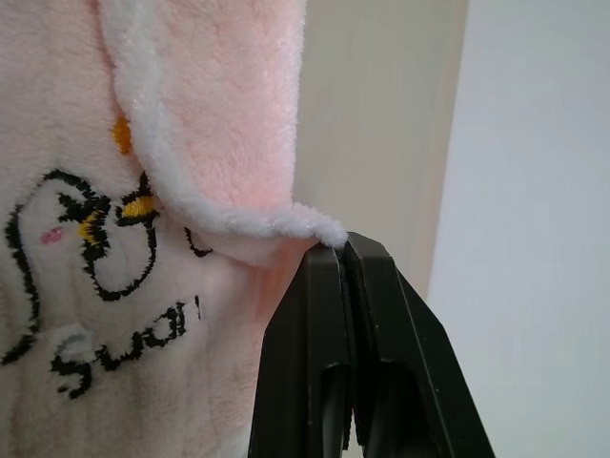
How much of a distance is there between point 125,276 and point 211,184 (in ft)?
0.09

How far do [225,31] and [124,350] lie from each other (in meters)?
0.07

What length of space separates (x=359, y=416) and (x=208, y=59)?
0.08 metres

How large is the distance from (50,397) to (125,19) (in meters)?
0.07

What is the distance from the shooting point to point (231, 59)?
87 mm

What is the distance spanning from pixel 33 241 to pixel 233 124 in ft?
0.16

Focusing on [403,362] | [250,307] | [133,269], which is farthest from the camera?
[250,307]

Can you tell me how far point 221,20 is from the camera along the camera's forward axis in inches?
3.29

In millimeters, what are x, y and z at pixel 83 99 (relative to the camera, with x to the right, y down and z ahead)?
(-40, -23, 68)

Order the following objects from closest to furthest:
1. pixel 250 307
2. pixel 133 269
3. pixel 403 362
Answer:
pixel 403 362
pixel 133 269
pixel 250 307

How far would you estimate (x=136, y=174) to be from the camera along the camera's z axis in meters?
0.08

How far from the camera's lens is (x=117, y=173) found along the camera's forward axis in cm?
7.4

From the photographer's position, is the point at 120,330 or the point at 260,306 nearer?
the point at 120,330

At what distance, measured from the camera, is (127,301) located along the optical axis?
80mm

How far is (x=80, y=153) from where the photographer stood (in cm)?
6.9

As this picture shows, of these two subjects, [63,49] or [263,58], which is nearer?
[63,49]

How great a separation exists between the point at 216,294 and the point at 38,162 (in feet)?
0.17

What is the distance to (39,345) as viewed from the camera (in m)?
0.07

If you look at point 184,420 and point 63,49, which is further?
point 184,420

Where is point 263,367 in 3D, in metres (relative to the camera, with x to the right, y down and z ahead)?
(-0.006, 0.023, 0.062)

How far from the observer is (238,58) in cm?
8.9

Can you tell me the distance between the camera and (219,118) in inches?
3.39

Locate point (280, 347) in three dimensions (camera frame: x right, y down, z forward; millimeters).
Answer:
(-4, 20, 64)
